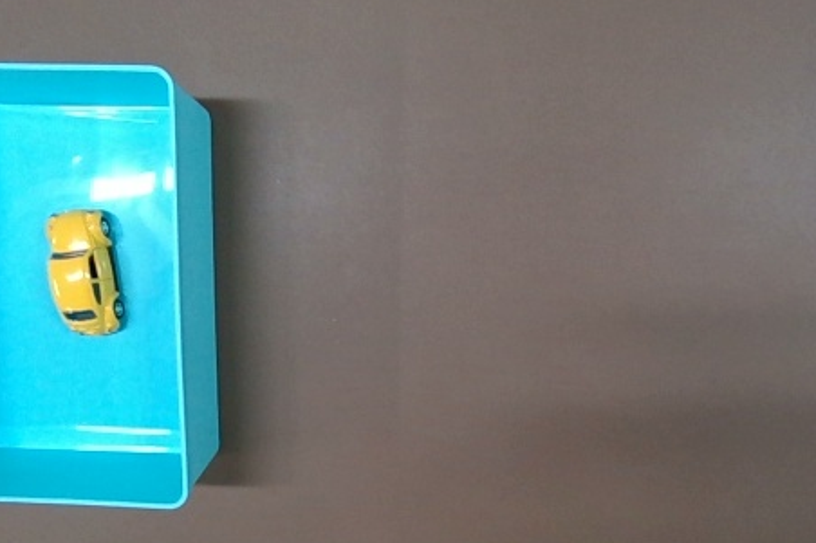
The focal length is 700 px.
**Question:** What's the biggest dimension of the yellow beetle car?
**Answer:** roughly 102 mm

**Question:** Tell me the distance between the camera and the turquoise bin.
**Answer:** roughly 567 mm

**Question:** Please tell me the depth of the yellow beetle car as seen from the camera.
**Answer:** roughly 565 mm

